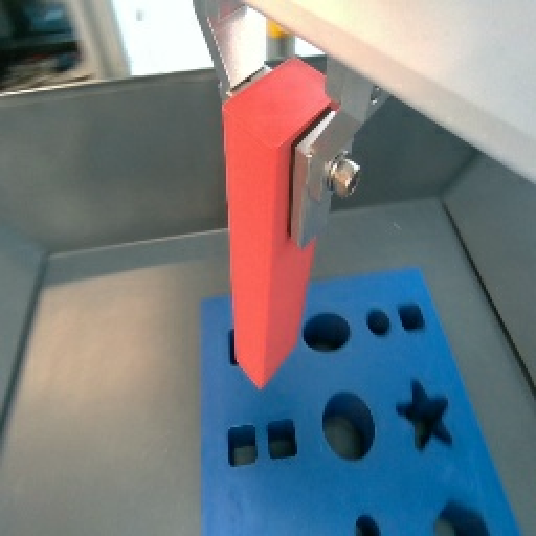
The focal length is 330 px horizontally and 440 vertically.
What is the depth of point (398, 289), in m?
0.33
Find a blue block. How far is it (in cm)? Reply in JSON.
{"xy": [369, 426], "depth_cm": 28.0}
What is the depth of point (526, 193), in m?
0.36
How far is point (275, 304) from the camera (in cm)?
16.3
